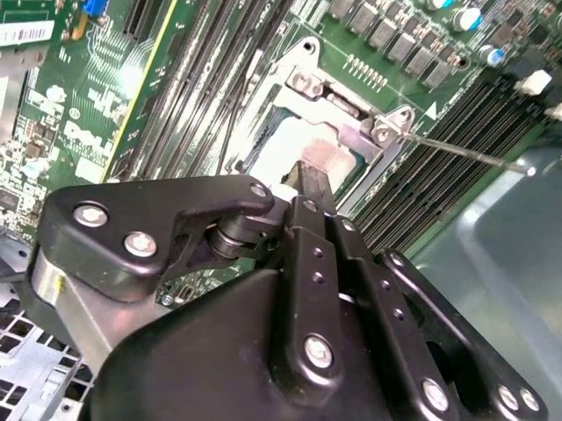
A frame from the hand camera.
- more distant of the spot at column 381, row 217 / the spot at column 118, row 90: The spot at column 381, row 217.
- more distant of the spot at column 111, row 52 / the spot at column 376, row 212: The spot at column 376, row 212.
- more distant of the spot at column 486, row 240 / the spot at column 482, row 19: The spot at column 486, row 240.
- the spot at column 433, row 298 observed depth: 4.4 inches.
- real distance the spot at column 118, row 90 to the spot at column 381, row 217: 6.0 inches.
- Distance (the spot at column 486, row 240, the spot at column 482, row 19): 4.1 inches.
